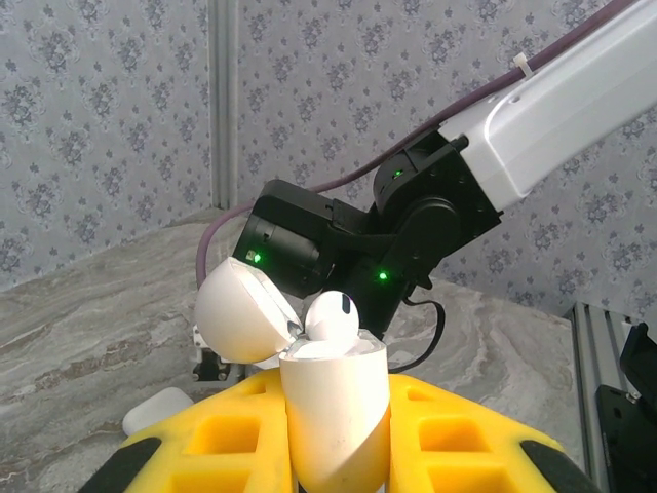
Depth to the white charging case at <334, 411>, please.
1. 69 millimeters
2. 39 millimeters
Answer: 1
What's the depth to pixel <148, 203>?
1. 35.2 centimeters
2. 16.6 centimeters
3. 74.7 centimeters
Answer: 3
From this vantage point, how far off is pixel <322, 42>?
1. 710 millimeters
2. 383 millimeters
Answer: 1
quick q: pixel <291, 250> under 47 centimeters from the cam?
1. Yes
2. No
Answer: 1
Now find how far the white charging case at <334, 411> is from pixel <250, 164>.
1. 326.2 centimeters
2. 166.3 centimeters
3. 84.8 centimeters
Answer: 3
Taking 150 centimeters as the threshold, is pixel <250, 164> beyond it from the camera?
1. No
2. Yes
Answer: 1
